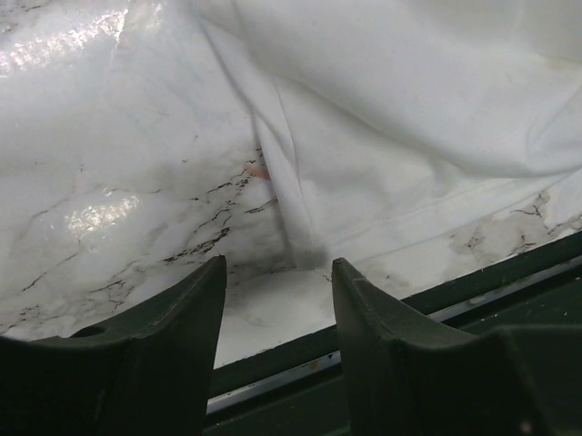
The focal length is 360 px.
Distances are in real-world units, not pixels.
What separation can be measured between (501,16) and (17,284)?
21.8 cm

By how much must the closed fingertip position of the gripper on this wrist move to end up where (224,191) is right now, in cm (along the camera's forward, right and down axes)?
(-0.5, -2.2, -3.1)

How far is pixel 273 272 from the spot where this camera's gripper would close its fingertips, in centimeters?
1.6

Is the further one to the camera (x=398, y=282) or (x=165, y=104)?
(x=398, y=282)

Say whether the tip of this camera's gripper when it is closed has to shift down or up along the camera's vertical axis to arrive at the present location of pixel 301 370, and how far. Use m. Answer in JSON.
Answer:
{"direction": "down", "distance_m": 0.064}

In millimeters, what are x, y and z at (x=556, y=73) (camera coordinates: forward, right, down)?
(157, 117, -67)

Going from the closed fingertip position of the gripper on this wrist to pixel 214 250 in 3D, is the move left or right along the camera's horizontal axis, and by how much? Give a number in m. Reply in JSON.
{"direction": "left", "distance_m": 0.028}

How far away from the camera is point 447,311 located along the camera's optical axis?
207mm

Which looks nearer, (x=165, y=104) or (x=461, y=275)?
(x=165, y=104)

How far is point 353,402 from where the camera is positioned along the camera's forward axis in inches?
3.88

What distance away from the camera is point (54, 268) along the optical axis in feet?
0.458

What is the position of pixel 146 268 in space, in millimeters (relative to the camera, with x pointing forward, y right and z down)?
(149, -62, 19)

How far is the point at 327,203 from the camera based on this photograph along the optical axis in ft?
0.515

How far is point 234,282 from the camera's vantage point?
0.530 ft

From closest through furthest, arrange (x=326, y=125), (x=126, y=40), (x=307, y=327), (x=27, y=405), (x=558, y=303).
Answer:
(x=27, y=405) → (x=126, y=40) → (x=326, y=125) → (x=307, y=327) → (x=558, y=303)

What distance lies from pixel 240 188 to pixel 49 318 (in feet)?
0.318

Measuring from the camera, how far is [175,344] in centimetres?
8.5

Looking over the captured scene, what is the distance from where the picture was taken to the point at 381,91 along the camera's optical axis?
0.135 m

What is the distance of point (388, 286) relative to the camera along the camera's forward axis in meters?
0.184

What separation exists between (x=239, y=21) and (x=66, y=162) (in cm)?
7.8

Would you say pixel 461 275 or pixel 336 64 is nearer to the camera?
pixel 336 64

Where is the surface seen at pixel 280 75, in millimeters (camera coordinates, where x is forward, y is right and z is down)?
(131, -5, -54)

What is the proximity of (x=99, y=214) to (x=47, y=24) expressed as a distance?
0.211 feet

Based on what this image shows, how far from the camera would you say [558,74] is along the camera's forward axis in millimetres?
158

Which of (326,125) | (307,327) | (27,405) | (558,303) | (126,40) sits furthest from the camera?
(558,303)

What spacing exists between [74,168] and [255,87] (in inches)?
2.82

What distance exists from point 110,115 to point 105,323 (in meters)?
0.076
